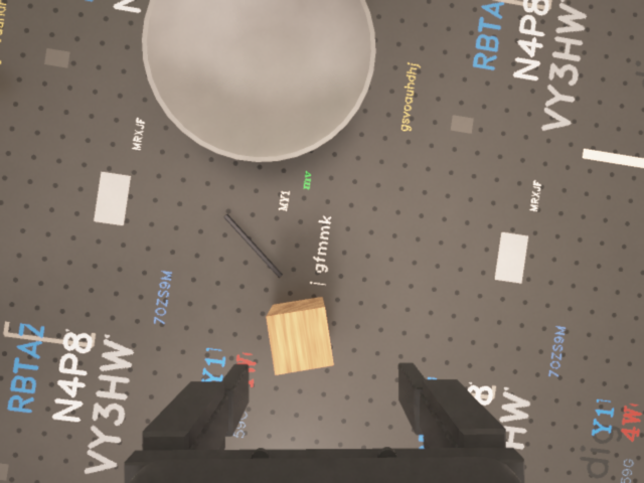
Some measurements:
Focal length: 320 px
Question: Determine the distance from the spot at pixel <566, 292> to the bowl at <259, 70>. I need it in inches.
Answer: 11.3 in

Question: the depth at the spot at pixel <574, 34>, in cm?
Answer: 24.9 cm

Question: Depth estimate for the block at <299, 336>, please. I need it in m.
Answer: 0.204 m

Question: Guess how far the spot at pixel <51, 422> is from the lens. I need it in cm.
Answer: 23.5 cm

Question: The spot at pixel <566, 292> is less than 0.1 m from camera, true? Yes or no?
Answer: No

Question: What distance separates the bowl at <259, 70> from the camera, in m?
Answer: 0.236 m

